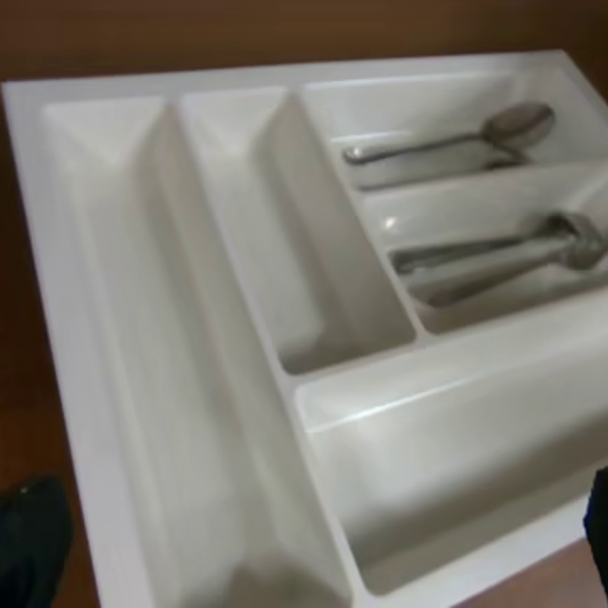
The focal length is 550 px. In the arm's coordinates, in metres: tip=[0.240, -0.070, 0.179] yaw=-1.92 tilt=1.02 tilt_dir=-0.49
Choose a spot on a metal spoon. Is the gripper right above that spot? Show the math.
Metal spoon: pixel (517, 127)
Where the gripper would land: (236, 582)
Gap right in the image ≈ 0.196 m
Gap up in the image ≈ 0.342 m
Image right, in the arm's axes = (cos(yaw), sin(yaw)) = (cos(-1.92), sin(-1.92)) = (-0.342, -0.940)
Image up, in the arm's axes = (-sin(yaw), cos(yaw)) = (0.940, -0.342)
Move = gap right * image right + gap up * image up = 0.196 * (-0.342, -0.940) + 0.342 * (0.940, -0.342) = (0.254, -0.301) m
New position = tip + move = (0.240, -0.070) + (0.254, -0.301) = (0.494, -0.371) m
Distance to move = sqrt(0.254^2 + (-0.301)^2) = 0.394 m
Lined up (within 0.02 m)? 0.394 >= 0.02, so no
